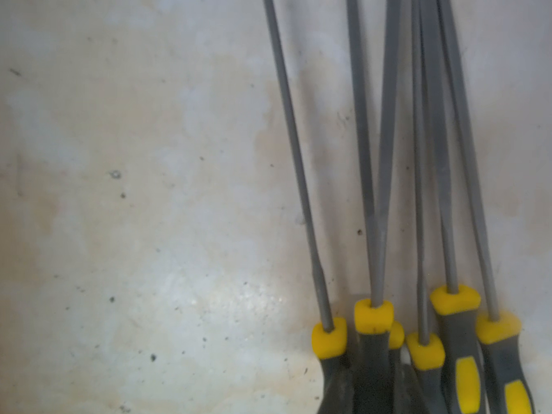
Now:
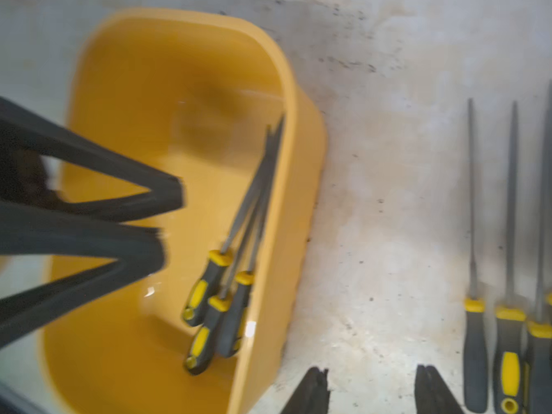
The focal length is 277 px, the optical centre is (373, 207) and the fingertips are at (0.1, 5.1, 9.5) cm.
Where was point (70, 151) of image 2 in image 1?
out of view
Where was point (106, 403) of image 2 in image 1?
out of view
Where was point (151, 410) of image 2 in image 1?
out of view
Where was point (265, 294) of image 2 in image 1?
out of view
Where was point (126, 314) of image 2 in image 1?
out of view
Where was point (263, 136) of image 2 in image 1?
out of view
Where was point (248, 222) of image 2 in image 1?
out of view
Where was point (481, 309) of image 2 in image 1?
[340, 347]
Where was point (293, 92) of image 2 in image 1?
out of view
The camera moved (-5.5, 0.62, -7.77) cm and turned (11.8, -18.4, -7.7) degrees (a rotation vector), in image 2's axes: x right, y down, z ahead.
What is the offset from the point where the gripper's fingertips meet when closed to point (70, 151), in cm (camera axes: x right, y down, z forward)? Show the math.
In image 1: out of view, so can't triangulate
Depth: about 12.3 cm
Right of the camera: about -13.5 cm
Down from the camera: about -2.3 cm
Offset = (right, down, depth) - fingertips = (-13.5, -2.3, 12.3) - (0.1, 5.1, 9.5) = (-13.6, -7.4, 2.8) cm
Between the fingers? no
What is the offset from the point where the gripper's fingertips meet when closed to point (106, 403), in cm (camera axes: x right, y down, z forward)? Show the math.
In image 1: out of view, so can't triangulate
Depth: about 18.7 cm
Right of the camera: about -18.1 cm
Down from the camera: about 12.4 cm
Offset = (right, down, depth) - fingertips = (-18.1, 12.4, 18.7) - (0.1, 5.1, 9.5) = (-18.2, 7.3, 9.2) cm
Between the fingers? no
